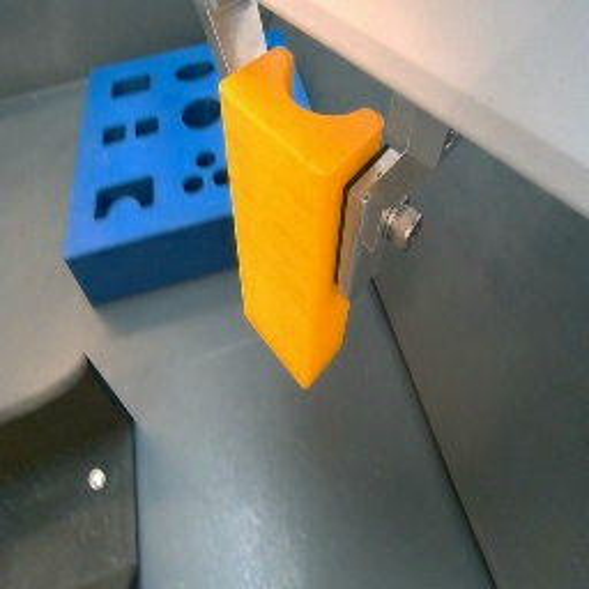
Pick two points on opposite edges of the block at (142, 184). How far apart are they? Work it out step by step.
Physical span ≈ 22.8 cm
Edges: (131, 61), (152, 288)
Span in the image = √((152 - 131)² + (288 - 61)²) = 228 px
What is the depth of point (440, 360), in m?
0.252
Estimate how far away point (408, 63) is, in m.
0.074
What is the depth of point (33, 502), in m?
0.240
